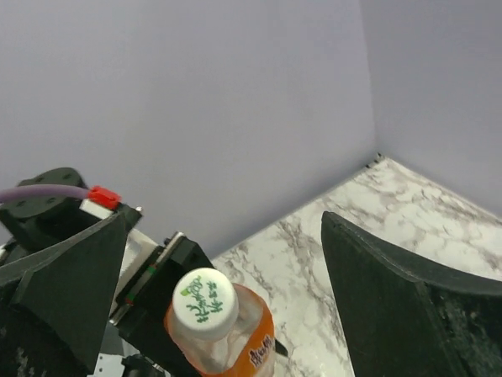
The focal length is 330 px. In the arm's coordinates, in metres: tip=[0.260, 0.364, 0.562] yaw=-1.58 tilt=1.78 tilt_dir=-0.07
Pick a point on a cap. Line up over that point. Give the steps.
Cap: pixel (205, 301)
Where the gripper would land: (265, 309)
Error right in the picture: about -0.019 m
Error up in the picture: about -0.018 m (measured in the arm's xy plane; from this camera angle, the point appears above the landing spot)
Picture right, in the arm's axes = (cos(yaw), sin(yaw)) = (cos(-1.58), sin(-1.58)) = (-0.009, -1.000)
Picture up, in the arm's axes = (-sin(yaw), cos(yaw)) = (1.000, -0.009)
Move = error right * picture right + error up * picture up = -0.019 * (-0.009, -1.000) + (-0.018) * (1.000, -0.009) = (-0.018, 0.019) m
New position = tip + move = (0.260, 0.364) + (-0.018, 0.019) = (0.242, 0.383) m
Length of the move = sqrt((-0.018)^2 + 0.019^2) = 0.026 m
Already lined up (within 0.02 m)? 0.026 >= 0.02, so no
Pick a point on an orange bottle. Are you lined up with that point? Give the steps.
Orange bottle: pixel (220, 324)
Where the gripper would land: (265, 309)
Error right in the picture: about -0.013 m
Error up in the picture: about -0.027 m
Picture right, in the arm's axes = (cos(yaw), sin(yaw)) = (cos(-1.58), sin(-1.58)) = (-0.009, -1.000)
Picture up, in the arm's axes = (-sin(yaw), cos(yaw)) = (1.000, -0.009)
Move = error right * picture right + error up * picture up = -0.013 * (-0.009, -1.000) + (-0.027) * (1.000, -0.009) = (-0.027, 0.013) m
New position = tip + move = (0.260, 0.364) + (-0.027, 0.013) = (0.233, 0.377) m
Length of the move = sqrt((-0.027)^2 + 0.013^2) = 0.030 m
Lined up (within 0.02 m)? 0.030 >= 0.02, so no
